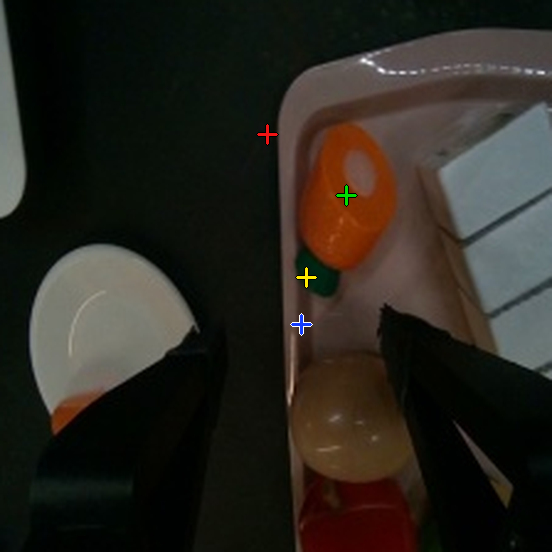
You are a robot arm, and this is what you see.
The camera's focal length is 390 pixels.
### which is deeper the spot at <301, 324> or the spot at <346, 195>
The spot at <301, 324>.

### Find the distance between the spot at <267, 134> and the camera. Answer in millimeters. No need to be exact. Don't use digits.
One hundred seventy-nine millimetres.

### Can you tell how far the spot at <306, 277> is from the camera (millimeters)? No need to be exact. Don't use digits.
One hundred sixty millimetres.

